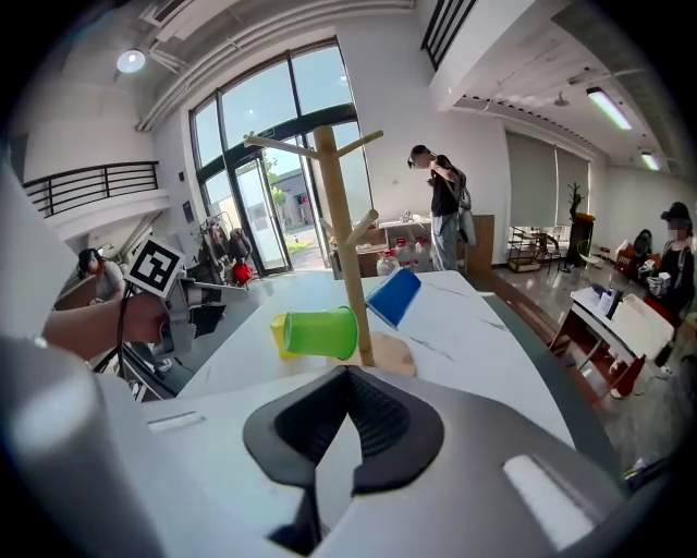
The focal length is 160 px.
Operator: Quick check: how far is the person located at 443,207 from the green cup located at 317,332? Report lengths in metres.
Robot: Roughly 1.74 m
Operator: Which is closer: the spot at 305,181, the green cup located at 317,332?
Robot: The green cup located at 317,332
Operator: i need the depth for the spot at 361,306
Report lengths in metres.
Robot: Roughly 0.21 m
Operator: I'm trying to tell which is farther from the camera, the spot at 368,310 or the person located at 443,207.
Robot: The person located at 443,207
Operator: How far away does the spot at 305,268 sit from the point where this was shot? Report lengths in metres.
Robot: Roughly 3.30 m
